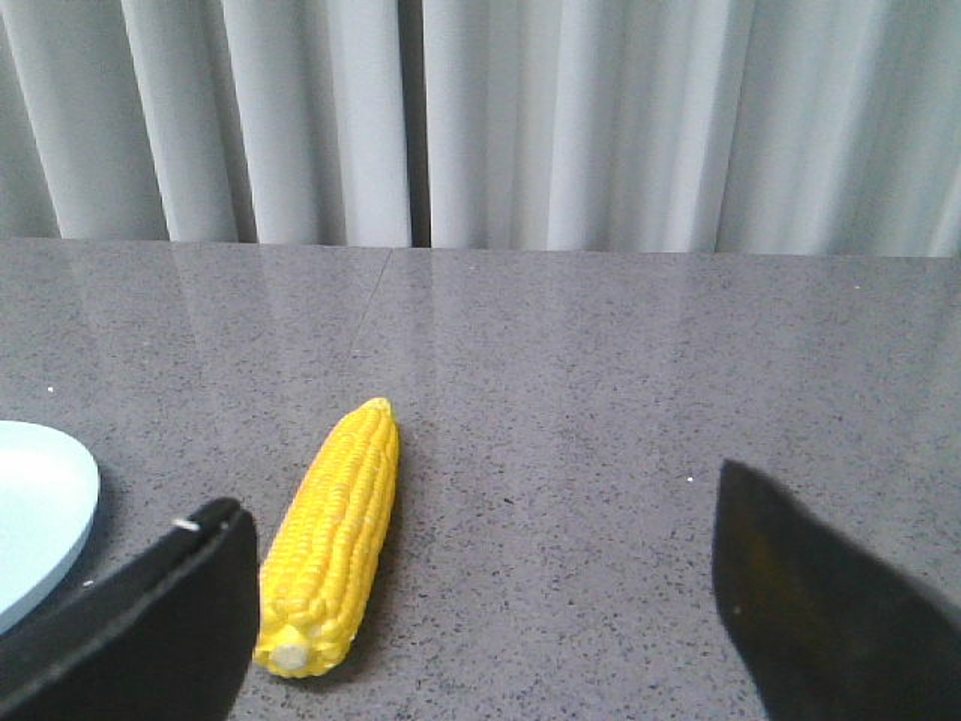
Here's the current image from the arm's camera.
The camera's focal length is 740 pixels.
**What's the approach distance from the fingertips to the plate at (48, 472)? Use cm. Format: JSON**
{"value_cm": 26.7}

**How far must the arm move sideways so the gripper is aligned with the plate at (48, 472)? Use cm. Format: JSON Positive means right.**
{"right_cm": -24.5}

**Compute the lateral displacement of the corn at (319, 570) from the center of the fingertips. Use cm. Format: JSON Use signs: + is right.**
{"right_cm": -6.8}

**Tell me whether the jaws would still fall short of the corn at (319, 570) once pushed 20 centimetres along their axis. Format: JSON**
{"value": false}

